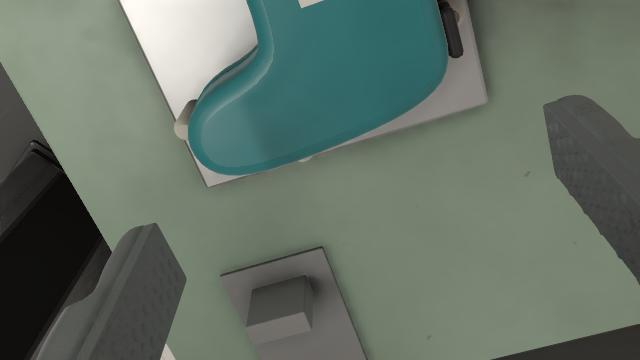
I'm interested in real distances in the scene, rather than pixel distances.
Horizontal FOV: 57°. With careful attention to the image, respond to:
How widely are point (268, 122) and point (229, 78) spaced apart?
0.021 meters

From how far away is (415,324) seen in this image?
1.046 feet

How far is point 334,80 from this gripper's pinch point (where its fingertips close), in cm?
6.4

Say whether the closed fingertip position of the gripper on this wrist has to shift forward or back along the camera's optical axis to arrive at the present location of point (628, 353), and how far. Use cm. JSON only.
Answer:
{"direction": "back", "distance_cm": 9.4}

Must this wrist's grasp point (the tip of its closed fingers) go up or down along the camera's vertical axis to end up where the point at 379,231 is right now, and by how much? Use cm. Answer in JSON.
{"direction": "down", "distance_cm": 2.1}

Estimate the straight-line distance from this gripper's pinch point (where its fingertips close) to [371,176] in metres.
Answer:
0.127

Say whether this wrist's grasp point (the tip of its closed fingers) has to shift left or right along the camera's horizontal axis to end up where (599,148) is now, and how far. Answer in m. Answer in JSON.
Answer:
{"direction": "right", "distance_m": 0.047}

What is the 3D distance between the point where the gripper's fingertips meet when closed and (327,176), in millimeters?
126

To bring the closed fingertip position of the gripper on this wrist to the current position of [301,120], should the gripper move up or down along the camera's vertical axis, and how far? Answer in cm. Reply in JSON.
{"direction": "up", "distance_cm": 2.6}

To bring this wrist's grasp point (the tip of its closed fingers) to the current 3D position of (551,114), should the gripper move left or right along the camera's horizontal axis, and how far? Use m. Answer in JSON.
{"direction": "right", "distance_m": 0.045}

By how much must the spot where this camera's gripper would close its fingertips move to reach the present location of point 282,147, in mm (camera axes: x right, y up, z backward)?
(-22, 16, -62)

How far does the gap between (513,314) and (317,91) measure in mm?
184

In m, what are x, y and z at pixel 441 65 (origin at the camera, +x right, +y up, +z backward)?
(0.041, 0.039, -0.201)

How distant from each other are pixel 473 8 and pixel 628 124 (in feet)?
0.301

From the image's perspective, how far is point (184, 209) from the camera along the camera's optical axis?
0.287m

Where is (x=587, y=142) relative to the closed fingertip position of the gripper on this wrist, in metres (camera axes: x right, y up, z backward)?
(0.046, 0.012, 0.034)

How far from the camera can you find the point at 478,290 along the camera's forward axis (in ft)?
1.012

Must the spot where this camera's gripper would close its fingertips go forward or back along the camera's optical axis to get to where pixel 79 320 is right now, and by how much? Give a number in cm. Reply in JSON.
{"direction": "back", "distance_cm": 3.0}

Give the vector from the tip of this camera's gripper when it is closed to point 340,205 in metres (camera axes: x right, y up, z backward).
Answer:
(0.002, -0.008, -0.133)

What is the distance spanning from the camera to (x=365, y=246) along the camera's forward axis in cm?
29.6
